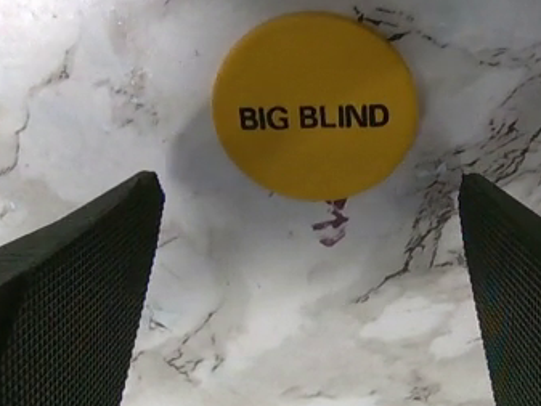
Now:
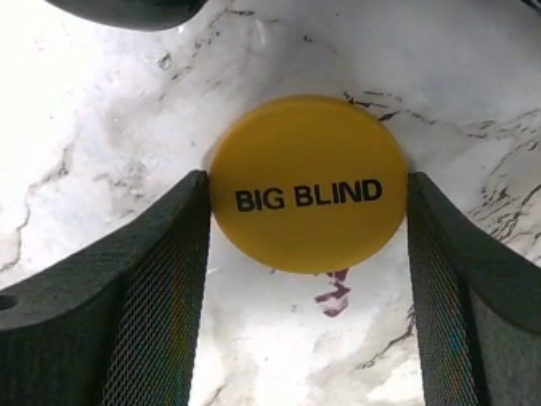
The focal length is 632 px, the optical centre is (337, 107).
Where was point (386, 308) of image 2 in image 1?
[382, 241]
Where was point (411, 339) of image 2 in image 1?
[409, 276]
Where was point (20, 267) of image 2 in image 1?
[17, 172]
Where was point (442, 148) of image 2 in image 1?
[452, 74]
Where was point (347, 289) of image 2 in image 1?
[345, 219]
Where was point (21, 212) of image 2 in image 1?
[20, 115]
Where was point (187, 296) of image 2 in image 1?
on the gripper
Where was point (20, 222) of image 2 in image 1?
[18, 125]
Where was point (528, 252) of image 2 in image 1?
[534, 193]
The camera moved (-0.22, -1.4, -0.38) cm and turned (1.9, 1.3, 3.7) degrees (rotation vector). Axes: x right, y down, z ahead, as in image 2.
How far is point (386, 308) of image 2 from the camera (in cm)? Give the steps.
Same point in image 1: (382, 241)
Lens distortion: small
With the camera's turn undone = (382, 241) rotated by (-1.9, -1.3, -3.7) degrees = (377, 260)
Disparity in y = 260 - 308 = -48 px
Pixels from centre = 260 - 107 = 153 px
Depth = (focal length * move down - pixels from centre * move ahead) / disparity = (632 * (-1.4) - 153 * (-0.38)) / (-48) = (-884.8 - (-58.14)) / (-48) = -826.66 / (-48) = 17.2 cm
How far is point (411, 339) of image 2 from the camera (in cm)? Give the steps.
Same point in image 1: (409, 276)
Lens distortion: small
With the camera's turn undone = (409, 276) rotated by (-1.9, -1.3, -3.7) degrees = (407, 294)
Disparity in y = 294 - 339 = -45 px
Pixels from centre = 294 - 107 = 187 px
Depth = (focal length * move down - pixels from centre * move ahead) / disparity = (632 * (-1.4) - 187 * (-0.38)) / (-45) = (-884.8 - (-71.06)) / (-45) = -813.74 / (-45) = 18.1 cm
